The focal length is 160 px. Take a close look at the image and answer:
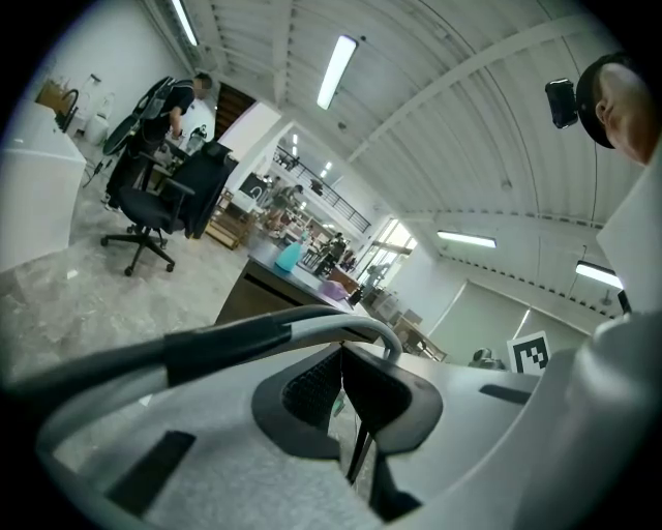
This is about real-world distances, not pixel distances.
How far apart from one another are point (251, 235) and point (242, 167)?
1.399 meters

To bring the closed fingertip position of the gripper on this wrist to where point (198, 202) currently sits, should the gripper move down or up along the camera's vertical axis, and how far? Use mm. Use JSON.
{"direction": "up", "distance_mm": 556}

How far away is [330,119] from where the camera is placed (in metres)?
2.234

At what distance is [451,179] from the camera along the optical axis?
1.821 metres

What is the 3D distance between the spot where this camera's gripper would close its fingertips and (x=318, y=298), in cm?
55.9

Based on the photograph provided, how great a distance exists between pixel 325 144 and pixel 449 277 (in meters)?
4.470

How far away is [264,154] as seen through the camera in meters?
2.684

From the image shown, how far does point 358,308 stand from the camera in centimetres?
103.3

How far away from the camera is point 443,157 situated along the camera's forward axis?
1.609 m

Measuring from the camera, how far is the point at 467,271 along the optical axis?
3.386 meters

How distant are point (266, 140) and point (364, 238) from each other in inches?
143.87

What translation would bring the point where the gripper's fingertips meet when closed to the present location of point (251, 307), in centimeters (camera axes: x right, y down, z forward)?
(-34.9, 12.5, 48.0)

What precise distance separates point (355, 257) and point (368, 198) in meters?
1.942

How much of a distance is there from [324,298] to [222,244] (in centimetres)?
247.4

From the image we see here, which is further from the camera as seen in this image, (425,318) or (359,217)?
(359,217)

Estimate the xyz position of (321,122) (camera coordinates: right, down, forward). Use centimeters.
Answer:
(-26.3, -279.4, 244.0)

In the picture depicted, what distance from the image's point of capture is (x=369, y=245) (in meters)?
4.766

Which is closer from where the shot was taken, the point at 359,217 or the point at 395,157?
the point at 395,157

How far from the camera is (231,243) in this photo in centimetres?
231.3

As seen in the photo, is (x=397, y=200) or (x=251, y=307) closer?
(x=251, y=307)

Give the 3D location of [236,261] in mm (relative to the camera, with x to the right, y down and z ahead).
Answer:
(-1485, -53, 2141)

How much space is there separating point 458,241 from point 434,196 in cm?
135.2

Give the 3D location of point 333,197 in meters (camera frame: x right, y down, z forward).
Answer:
(-0.029, -2.063, 4.538)

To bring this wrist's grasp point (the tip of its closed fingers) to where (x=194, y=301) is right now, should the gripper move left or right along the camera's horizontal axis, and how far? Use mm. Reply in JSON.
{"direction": "left", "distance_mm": 1117}

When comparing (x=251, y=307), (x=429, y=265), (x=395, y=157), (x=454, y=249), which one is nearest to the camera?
(x=251, y=307)

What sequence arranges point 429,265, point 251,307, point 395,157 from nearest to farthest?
point 251,307 → point 395,157 → point 429,265

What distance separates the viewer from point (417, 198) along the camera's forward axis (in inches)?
111.92
